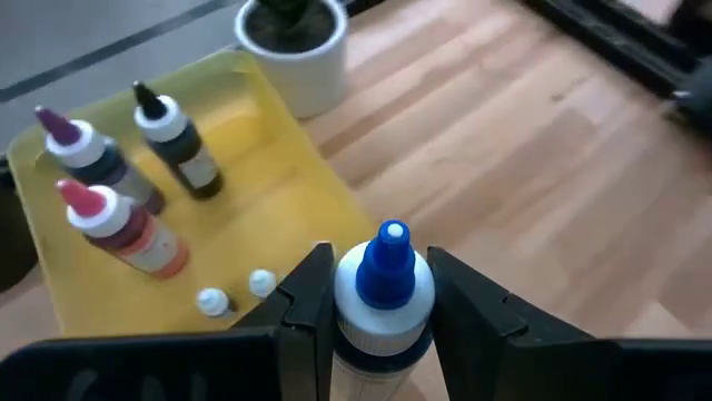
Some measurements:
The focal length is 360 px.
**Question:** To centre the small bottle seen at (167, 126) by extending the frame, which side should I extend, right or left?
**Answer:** left

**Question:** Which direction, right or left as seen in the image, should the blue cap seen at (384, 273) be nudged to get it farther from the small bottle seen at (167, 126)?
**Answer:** right

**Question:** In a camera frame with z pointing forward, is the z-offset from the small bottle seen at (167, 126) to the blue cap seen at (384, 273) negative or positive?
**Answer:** negative

